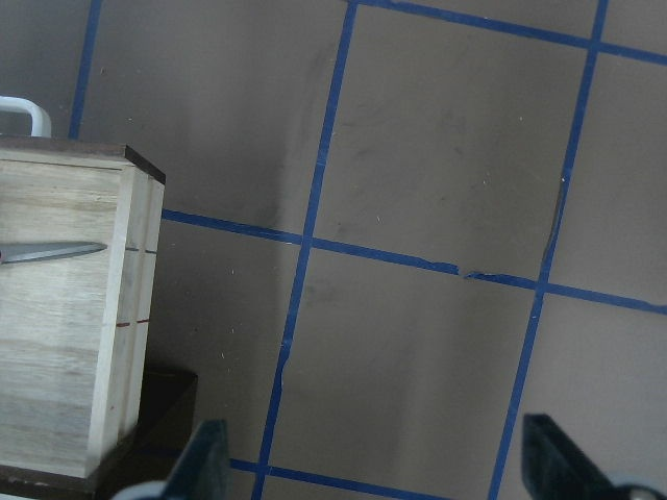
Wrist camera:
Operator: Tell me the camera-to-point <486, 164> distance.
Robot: ~472 mm.
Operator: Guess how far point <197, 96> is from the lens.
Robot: ~469 mm.
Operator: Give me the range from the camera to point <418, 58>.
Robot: ~465 mm.
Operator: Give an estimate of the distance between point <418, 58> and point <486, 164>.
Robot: ~121 mm.
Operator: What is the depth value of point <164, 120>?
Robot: ~471 mm.
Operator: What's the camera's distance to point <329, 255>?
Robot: ~480 mm.
